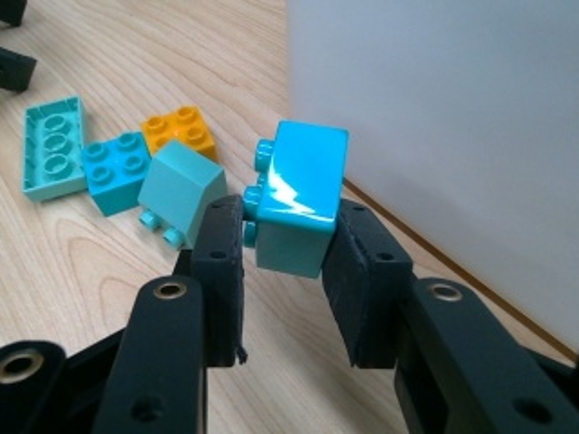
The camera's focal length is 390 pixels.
A person facing the same way as the camera: which side of the turquoise brick @ (297, 199) is the blue brick @ (118, 172) on for them, left or right?
left

If the arm reached for the image centre instead of the orange brick @ (181, 129), which way would it need to shift to reach the orange brick @ (181, 129), right or left?
left

From the camera's view, does putting your hand on the right side of the orange brick @ (181, 129) and pushing move the orange brick @ (181, 129) toward the turquoise brick @ (297, 199)?
no

After a top-bottom mirror of this image, would the mint sloped brick @ (180, 188) sit in the left or right half?
left

After a horizontal flip of the picture, would the mint sloped brick @ (180, 188) sit further to the left or right than the mint flat brick @ (55, 145)?
left

